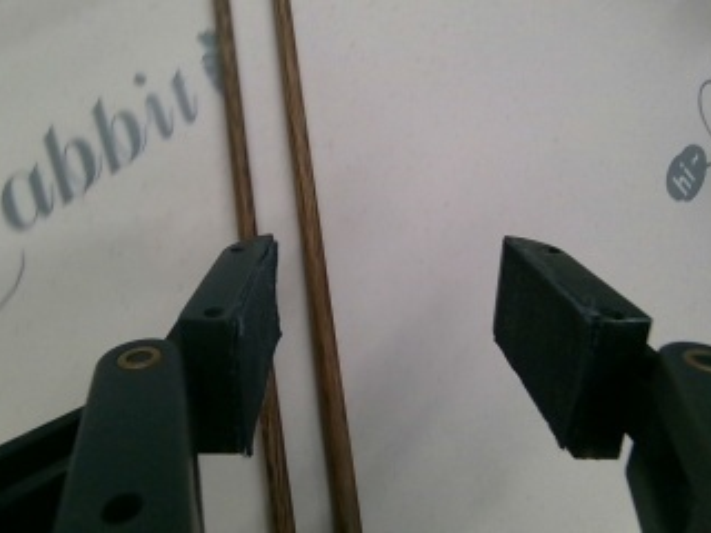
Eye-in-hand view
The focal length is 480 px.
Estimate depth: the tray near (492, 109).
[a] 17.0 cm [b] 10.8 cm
[a]
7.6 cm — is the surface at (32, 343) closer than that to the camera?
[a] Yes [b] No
[b]
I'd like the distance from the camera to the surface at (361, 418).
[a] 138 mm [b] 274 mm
[a]
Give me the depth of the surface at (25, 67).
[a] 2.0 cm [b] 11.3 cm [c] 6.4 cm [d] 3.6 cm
[b]
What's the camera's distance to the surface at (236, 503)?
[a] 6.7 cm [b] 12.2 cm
[b]
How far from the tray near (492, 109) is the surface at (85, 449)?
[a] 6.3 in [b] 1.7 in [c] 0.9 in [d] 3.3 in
[a]
